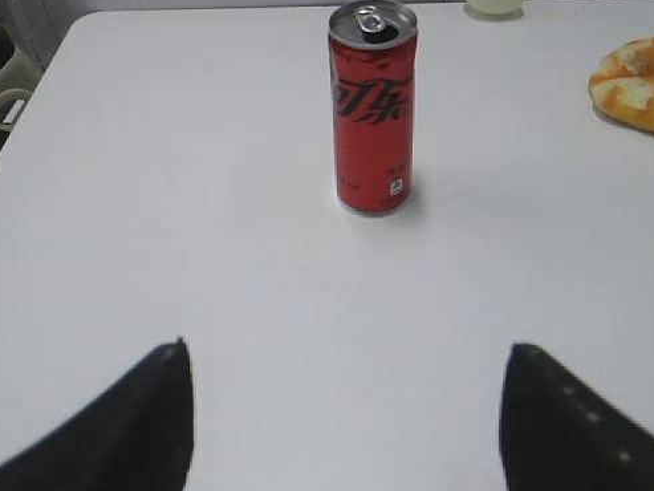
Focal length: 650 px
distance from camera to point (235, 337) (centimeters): 40.1
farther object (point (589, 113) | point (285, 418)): point (589, 113)
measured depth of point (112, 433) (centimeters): 8.8
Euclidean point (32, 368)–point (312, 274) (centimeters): 17.7
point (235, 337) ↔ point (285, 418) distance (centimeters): 6.3
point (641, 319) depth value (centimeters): 39.4
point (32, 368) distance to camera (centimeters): 39.5
